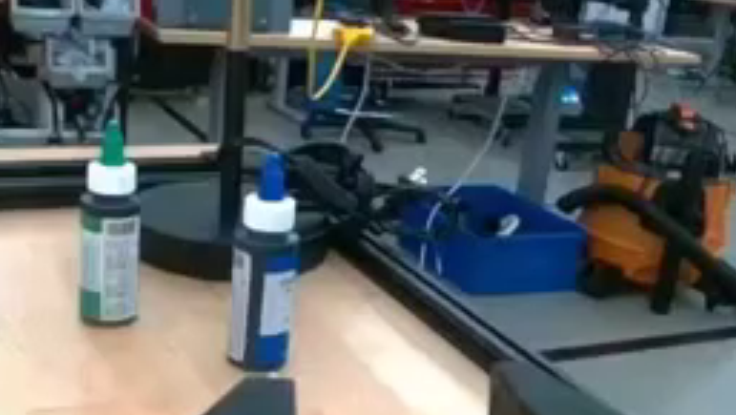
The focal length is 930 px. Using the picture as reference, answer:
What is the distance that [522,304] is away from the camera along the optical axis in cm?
280.8

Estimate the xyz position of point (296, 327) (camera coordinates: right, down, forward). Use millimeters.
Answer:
(-46, 75, 571)

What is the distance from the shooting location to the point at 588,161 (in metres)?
4.03

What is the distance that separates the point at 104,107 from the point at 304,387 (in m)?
2.03

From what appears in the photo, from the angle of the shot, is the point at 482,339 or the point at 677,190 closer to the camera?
the point at 482,339

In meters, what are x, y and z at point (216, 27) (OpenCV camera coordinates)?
(-0.398, -0.466, 2.386)

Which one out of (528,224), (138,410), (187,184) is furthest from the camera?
(528,224)

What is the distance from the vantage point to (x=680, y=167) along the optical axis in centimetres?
281.3

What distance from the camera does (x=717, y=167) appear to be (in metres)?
2.83

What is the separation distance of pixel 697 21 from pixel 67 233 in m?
4.81

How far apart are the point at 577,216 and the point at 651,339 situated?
0.59 metres

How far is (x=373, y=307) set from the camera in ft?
2.02

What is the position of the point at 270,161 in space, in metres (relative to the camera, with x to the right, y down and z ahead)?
(-0.054, -0.025, 0.500)

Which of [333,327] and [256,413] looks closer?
[256,413]

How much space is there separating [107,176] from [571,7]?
366.2cm

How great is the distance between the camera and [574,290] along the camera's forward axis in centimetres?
296.9

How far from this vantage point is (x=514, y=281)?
2874mm

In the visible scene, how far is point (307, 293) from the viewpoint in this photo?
2.046 feet

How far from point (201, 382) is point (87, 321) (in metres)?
0.10

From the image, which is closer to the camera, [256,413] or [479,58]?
[256,413]

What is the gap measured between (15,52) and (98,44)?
208mm

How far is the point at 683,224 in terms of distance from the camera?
2850 millimetres

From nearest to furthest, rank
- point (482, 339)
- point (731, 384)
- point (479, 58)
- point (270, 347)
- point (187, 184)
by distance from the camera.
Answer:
point (270, 347), point (482, 339), point (187, 184), point (731, 384), point (479, 58)
